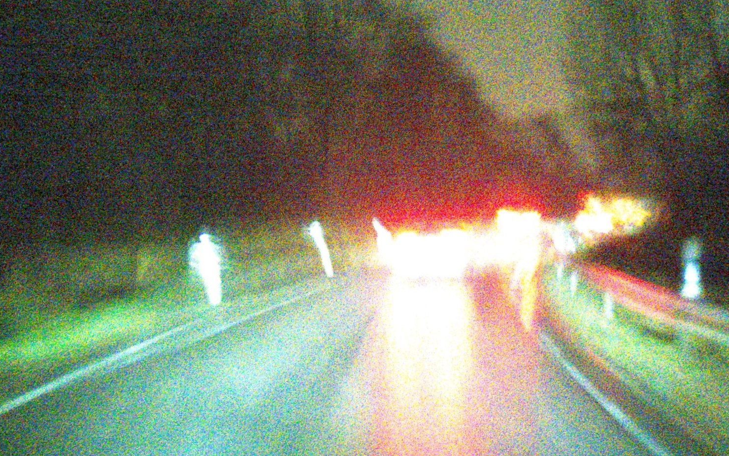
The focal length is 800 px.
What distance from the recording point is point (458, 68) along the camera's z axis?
178ft

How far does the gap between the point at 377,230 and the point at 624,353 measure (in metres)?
26.1

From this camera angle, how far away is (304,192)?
1360 inches

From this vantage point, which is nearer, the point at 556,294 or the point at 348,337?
the point at 348,337

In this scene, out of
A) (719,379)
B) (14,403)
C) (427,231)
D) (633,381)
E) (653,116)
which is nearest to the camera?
(14,403)

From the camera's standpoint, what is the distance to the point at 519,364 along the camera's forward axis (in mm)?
8550

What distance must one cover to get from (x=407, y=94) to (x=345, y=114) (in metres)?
5.48

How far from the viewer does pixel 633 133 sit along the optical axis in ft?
139

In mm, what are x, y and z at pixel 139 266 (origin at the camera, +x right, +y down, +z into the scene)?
(-6740, 1110, 23836)

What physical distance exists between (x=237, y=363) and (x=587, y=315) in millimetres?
6128

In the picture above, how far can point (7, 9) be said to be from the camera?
12186 millimetres

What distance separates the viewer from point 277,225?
3300cm

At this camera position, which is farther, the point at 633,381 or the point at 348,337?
the point at 348,337

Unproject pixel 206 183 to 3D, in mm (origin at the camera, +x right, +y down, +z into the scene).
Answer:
(-5265, -1412, 26519)

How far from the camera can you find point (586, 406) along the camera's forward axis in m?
6.72

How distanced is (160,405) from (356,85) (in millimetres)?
30706

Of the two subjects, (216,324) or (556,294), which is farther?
(556,294)

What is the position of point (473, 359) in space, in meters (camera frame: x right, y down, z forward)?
(1.19, 1.37, 8.71)

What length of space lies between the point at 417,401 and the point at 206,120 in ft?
62.0

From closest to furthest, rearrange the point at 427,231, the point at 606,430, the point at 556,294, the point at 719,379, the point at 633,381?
1. the point at 606,430
2. the point at 719,379
3. the point at 633,381
4. the point at 556,294
5. the point at 427,231

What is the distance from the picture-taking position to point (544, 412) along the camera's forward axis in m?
6.49

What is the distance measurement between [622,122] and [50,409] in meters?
38.8

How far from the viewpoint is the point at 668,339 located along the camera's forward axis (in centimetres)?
899
